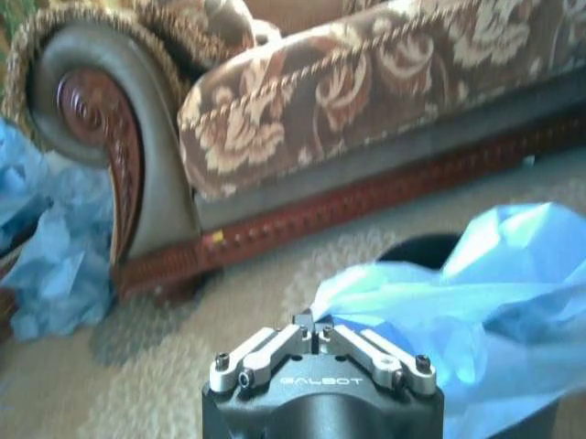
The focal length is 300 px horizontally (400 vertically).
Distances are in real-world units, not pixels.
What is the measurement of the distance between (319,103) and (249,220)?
0.312 meters

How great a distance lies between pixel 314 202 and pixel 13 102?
699 mm

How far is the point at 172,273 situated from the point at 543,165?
3.959 ft

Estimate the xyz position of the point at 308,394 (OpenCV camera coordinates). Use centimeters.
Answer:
(0.4, 5.1, 11.8)

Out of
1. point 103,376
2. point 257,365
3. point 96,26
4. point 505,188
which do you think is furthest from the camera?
point 505,188

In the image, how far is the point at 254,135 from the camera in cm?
68.1

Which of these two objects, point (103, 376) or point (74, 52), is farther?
point (103, 376)

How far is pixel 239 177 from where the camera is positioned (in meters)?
0.706

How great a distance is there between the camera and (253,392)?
0.397 feet

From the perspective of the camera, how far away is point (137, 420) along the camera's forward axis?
649mm

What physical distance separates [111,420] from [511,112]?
1190 mm

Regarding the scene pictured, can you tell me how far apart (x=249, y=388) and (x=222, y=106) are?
61.6 cm

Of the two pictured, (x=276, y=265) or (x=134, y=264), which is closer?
(x=134, y=264)

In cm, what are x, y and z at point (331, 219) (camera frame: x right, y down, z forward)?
(10.0, -0.8, 86.1)

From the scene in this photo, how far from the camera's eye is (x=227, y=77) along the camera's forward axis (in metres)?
0.687

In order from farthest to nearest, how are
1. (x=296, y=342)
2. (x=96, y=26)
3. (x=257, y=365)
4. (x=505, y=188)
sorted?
1. (x=505, y=188)
2. (x=96, y=26)
3. (x=296, y=342)
4. (x=257, y=365)

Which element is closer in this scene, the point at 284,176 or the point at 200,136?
the point at 200,136

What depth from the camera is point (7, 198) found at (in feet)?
3.400

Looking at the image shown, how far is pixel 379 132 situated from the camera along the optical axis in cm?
71.4

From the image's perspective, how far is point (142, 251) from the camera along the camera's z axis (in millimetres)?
818

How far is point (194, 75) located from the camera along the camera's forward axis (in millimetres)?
797

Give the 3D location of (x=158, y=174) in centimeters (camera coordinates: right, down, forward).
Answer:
(-34.9, -9.2, 75.0)

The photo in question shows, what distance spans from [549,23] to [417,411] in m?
0.897
